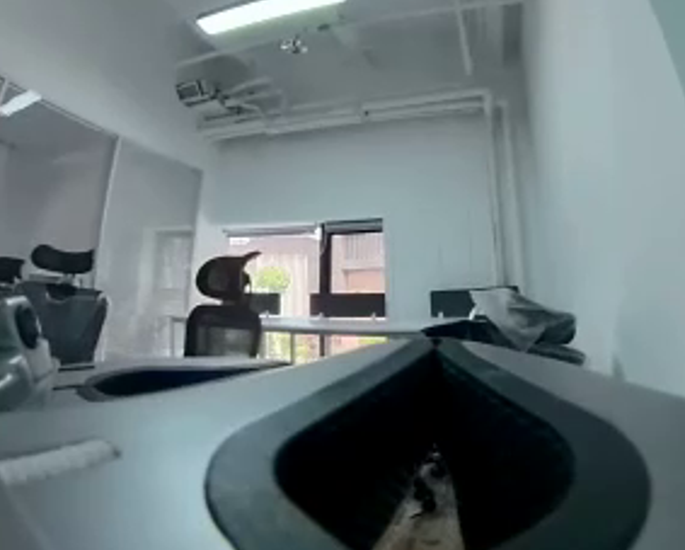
### How far is the spot at (311, 146) located from the spot at (124, 330)?
1) 48 cm
2) 86 cm
3) 274 cm
4) 154 cm
3

### Tell me whether the spot at (127, 265) is closer to the camera than the spot at (286, 168).
1) Yes
2) No
1

### What is the distance between the camera and the spot at (311, 146)?
1) 1187 cm
2) 412 cm
3) 699 cm
2

